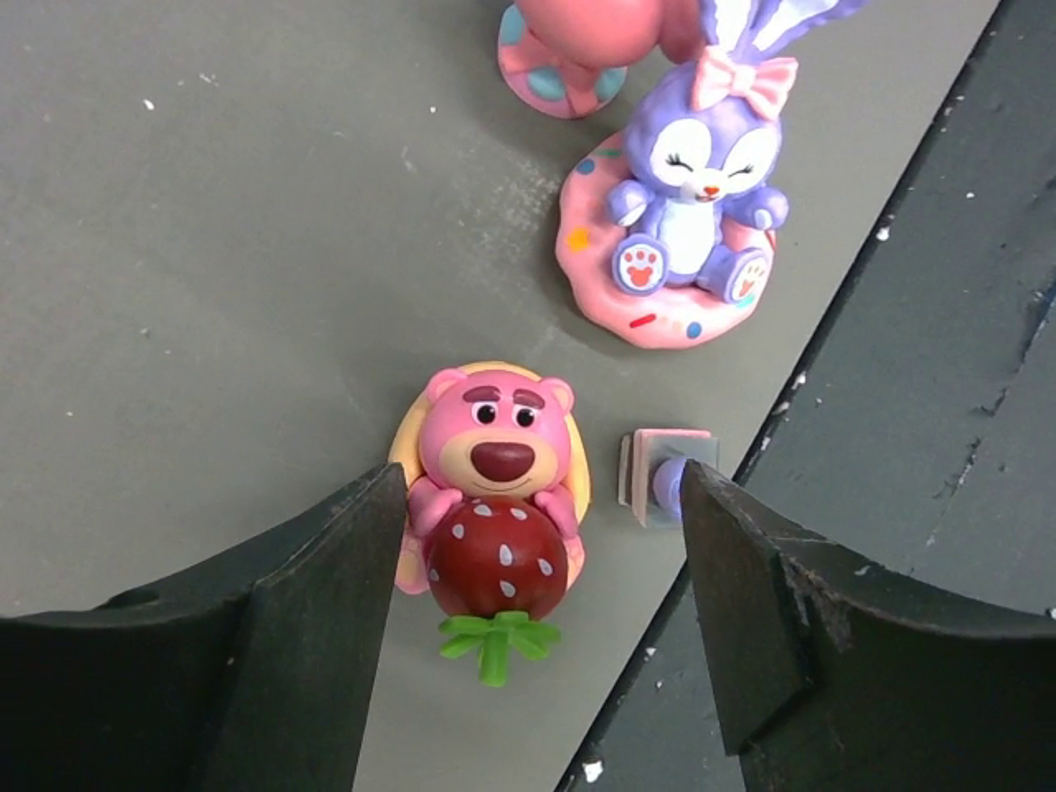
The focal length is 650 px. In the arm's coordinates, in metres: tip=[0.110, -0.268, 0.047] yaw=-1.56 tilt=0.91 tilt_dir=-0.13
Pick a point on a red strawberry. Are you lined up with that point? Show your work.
Red strawberry: at (497, 565)
Going straight down, the gripper lands at: (540, 479)
Offset right in the picture ≈ -0.011 m
Offset up in the picture ≈ -0.015 m
Picture right, in the arm's axes = (cos(yaw), sin(yaw)) = (cos(-1.56), sin(-1.56)) = (0.011, -1.000)
Picture up, in the arm's axes = (-sin(yaw), cos(yaw)) = (1.000, 0.011)
Move = offset right × picture right + offset up × picture up = -0.011 × (0.011, -1.000) + (-0.015) × (1.000, 0.011) = (-0.015, 0.011) m
Goal = tip + move = (0.110, -0.268) + (-0.015, 0.011) = (0.095, -0.257) m
Length of the move = √((-0.015)² + 0.011²) = 0.019 m
Lined up (within 0.02 m)? 0.019 < 0.02, so yes
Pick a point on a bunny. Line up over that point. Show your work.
Bunny: at (702, 136)
Going straight down, the gripper lands at: (540, 479)
Offset right in the picture ≈ 0.035 m
Offset up in the picture ≈ 0.077 m
Picture right, in the arm's axes = (cos(yaw), sin(yaw)) = (cos(-1.56), sin(-1.56)) = (0.011, -1.000)
Picture up, in the arm's axes = (-sin(yaw), cos(yaw)) = (1.000, 0.011)
Move = offset right × picture right + offset up × picture up = 0.035 × (0.011, -1.000) + 0.077 × (1.000, 0.011) = (0.077, -0.034) m
Goal = tip + move = (0.110, -0.268) + (0.077, -0.034) = (0.187, -0.302) m
Length of the move = √(0.077² + (-0.034)²) = 0.084 m
Lined up to begin with (within 0.02 m)? 0.084 ≥ 0.02, so no
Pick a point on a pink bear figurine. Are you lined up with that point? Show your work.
Pink bear figurine: at (566, 50)
Going straight down, the gripper lands at: (540, 479)
Offset right in the picture ≈ 0.007 m
Offset up in the picture ≈ 0.101 m
Picture right, in the arm's axes = (cos(yaw), sin(yaw)) = (cos(-1.56), sin(-1.56)) = (0.011, -1.000)
Picture up, in the arm's axes = (-sin(yaw), cos(yaw)) = (1.000, 0.011)
Move = offset right × picture right + offset up × picture up = 0.007 × (0.011, -1.000) + 0.101 × (1.000, 0.011) = (0.101, -0.006) m
Goal = tip + move = (0.110, -0.268) + (0.101, -0.006) = (0.211, -0.274) m
Length of the move = √(0.101² + (-0.006)²) = 0.101 m
Lined up (within 0.02 m)? 0.101 ≥ 0.02, so no
